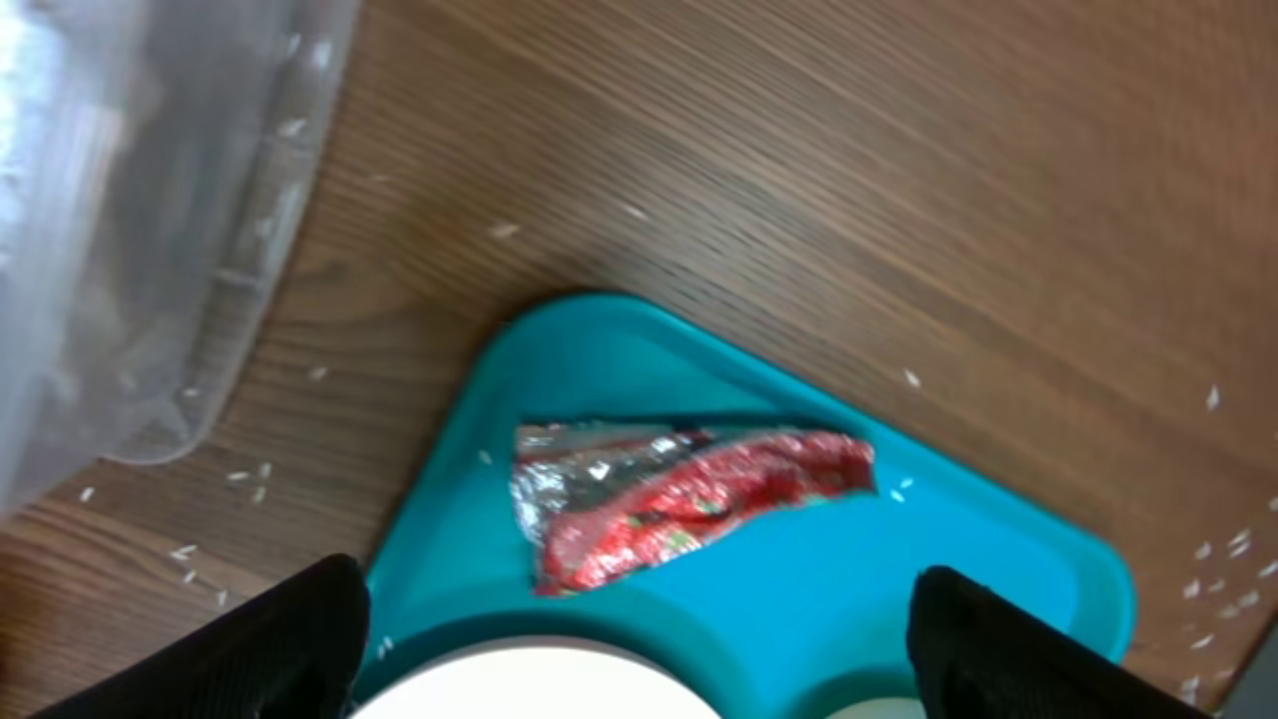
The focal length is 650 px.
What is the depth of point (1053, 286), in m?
0.259
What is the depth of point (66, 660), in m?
0.241
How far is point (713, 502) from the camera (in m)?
0.227
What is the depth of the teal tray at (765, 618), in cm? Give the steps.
Real size ~ 26.1 cm
Opposite edges: (409, 494), (1072, 526)
Size in the image = sqrt((1072 - 409)**2 + (526 - 494)**2) = 664 px
Depth = focal length * real size / size in the image = 650 * 26.1 / 664 = 25.5 cm
